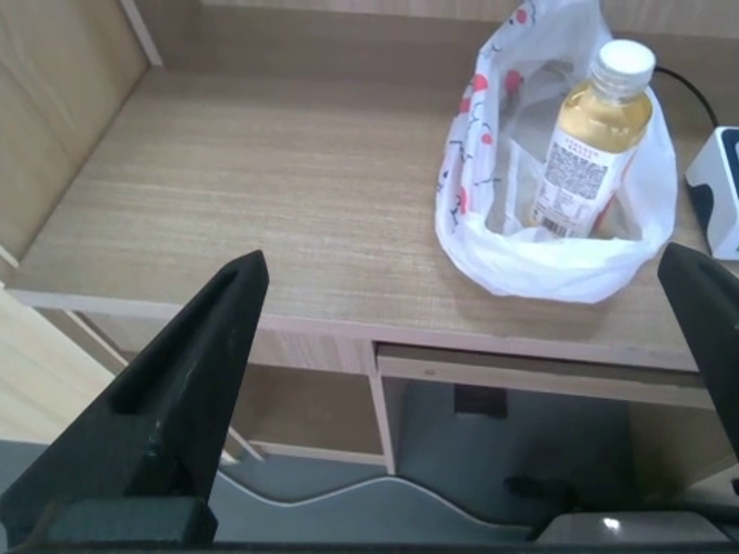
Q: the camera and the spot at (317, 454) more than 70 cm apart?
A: Yes
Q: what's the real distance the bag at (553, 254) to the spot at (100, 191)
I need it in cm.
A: Approx. 42.3 cm
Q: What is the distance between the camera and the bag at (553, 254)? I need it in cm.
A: Approx. 34.7 cm
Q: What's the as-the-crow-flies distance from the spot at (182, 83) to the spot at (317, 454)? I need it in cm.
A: Approx. 68.8 cm
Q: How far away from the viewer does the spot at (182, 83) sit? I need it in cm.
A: Approx. 60.1 cm
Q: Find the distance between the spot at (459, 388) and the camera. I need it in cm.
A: Approx. 107.3 cm
